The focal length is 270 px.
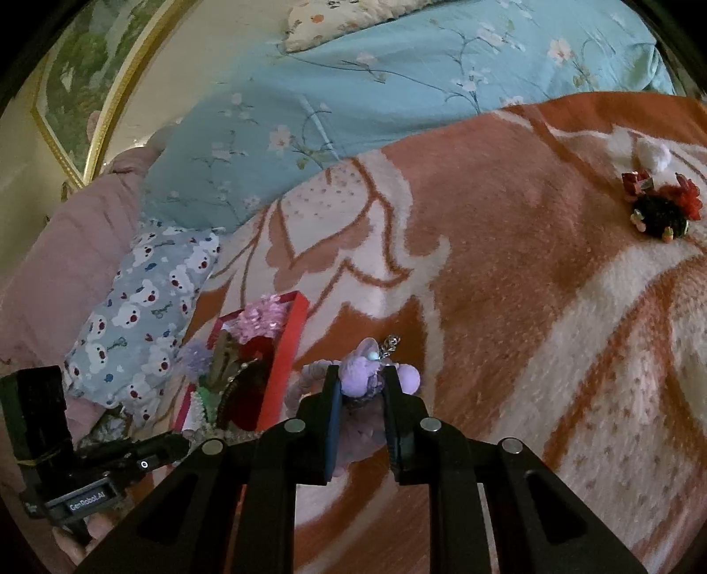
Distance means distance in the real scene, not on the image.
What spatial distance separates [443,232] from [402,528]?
310 mm

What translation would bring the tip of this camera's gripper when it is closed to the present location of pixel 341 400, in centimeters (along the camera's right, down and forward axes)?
(-0.8, 0.6, -1.6)

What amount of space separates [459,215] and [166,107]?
3.093 ft

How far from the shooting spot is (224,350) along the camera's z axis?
1.214 feet

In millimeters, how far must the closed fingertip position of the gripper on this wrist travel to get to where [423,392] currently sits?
114

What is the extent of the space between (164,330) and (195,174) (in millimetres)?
374

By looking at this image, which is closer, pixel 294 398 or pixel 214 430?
pixel 294 398

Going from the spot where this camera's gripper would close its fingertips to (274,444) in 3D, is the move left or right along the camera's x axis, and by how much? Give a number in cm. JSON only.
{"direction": "left", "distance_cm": 2.5}

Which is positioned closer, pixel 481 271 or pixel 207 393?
pixel 481 271

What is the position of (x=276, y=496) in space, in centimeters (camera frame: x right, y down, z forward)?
(-1.9, 4.5, 4.9)

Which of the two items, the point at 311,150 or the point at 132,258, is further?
the point at 132,258

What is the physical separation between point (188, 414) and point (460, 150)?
1.955 feet

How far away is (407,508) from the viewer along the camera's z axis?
0.151 m

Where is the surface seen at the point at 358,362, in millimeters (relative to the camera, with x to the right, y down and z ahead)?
(0, 27, 121)

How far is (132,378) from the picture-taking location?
0.419m

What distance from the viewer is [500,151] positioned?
30.9cm

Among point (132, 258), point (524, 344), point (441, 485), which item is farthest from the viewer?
point (132, 258)

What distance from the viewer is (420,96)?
35.4 centimetres

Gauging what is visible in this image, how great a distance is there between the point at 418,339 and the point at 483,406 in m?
0.102

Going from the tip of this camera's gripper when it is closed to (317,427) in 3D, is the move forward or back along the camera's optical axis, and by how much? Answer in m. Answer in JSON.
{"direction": "back", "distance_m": 0.050}

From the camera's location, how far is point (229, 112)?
1.317ft

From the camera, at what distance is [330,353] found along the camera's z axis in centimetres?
30.8

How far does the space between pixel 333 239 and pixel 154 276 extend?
0.450 metres

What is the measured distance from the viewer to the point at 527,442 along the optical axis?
0.133m

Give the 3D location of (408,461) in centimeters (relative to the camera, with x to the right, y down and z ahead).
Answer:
(1.5, 4.5, 6.8)

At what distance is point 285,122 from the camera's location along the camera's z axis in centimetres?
41.6

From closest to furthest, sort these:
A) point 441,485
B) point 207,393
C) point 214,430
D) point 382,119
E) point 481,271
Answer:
1. point 441,485
2. point 481,271
3. point 214,430
4. point 207,393
5. point 382,119
